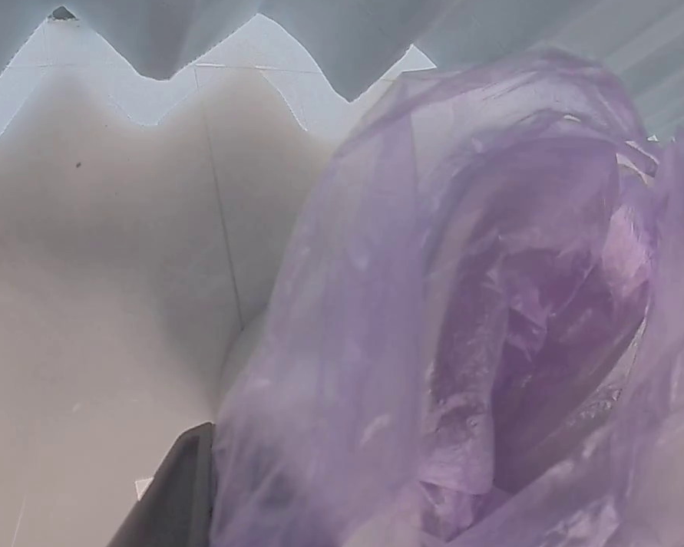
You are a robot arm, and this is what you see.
Input: Would you say pixel <57, 107> lies more than 20 inches from where the camera is? Write 1 for yes and 0 for no.
Output: 0
Input: Determine the distance from pixel <118, 137> to pixel <209, 232>. [inches]
Output: approx. 4.8 inches
Input: What's the camera's distance to pixel <196, 218>? [inches]
Output: approx. 13.0 inches
Input: Please verify whether the lens is less than 20 inches from pixel <231, 30>. Write 1 for yes and 0 for no.
Output: 1
Input: Can you tell how far pixel <384, 60> is from the camera? [inches]
Output: approx. 15.1 inches
